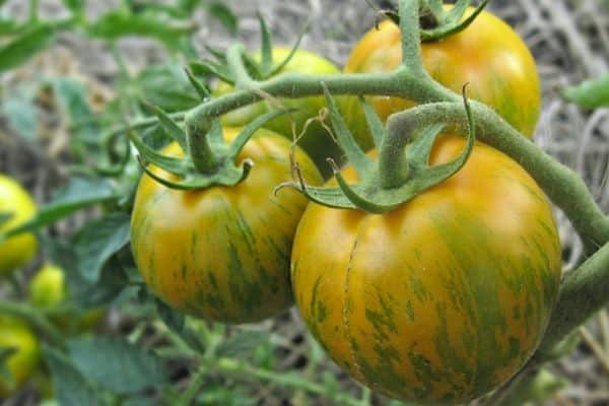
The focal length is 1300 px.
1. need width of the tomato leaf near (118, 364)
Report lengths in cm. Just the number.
3.9
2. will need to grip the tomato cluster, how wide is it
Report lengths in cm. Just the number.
10.6
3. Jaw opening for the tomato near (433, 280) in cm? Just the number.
6.5
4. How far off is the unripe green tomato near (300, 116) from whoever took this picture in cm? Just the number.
40.2
